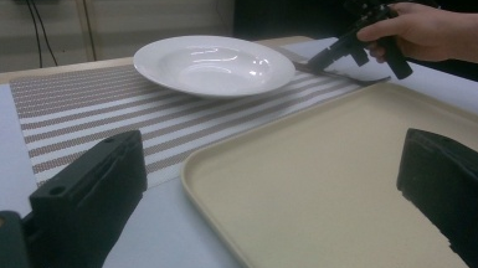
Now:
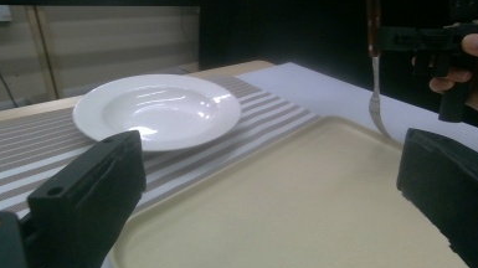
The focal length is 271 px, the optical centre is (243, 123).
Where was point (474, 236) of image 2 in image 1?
on the gripper
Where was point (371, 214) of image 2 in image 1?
hidden
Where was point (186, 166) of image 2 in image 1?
[242, 117]
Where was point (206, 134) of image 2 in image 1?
[262, 87]
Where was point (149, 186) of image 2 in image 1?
[209, 131]
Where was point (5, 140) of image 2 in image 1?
[72, 86]
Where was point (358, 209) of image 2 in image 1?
hidden
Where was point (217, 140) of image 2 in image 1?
[270, 98]
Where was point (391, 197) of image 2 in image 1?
hidden
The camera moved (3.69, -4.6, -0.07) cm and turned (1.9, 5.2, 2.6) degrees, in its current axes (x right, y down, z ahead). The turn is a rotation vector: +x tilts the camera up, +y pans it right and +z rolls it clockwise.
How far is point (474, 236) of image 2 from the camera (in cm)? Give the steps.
Match in image 1: it moves with the camera, so can't triangulate
Depth ≈ 6.5 cm
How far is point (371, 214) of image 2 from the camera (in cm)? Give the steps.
Match in image 1: hidden, so can't triangulate
Depth ≈ 27.9 cm
